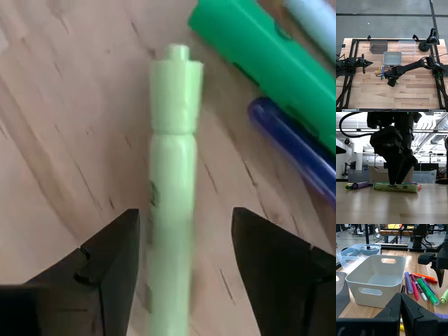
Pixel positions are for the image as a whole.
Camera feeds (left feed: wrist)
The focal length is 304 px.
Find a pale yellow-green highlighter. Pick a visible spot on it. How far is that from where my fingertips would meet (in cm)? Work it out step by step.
Where the fingertips would meet: at (190, 220), depth ≈ 10.9 cm
Pale yellow-green highlighter: at (172, 140), depth ≈ 9.6 cm
Ahead = object depth − fingertip depth = 9.6 − 10.9 = -1.3 cm
Right of the fingertips ≈ -0.7 cm
Down from the fingertips ≈ -2.8 cm
Distance = √(ahead² + right² + down²) = √((-1.3)² + (-0.7)² + (-2.8)²) = 3.2 cm
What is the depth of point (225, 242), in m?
0.123
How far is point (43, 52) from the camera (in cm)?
11.3
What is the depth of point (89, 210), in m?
0.126
